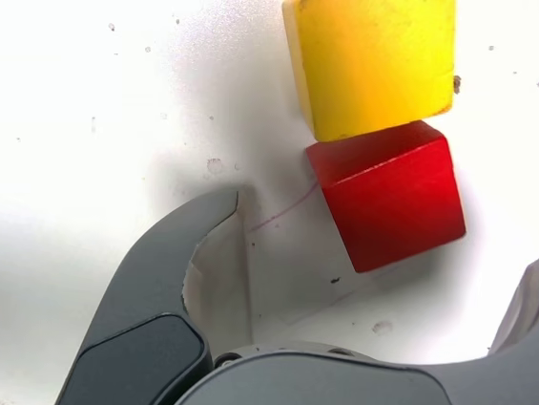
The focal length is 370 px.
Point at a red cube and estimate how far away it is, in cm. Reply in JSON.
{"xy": [387, 196], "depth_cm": 12.1}
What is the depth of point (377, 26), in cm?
9.6
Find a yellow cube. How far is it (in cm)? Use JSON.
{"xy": [373, 62], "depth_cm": 10.0}
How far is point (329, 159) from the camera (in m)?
0.132
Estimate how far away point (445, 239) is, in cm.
12.8
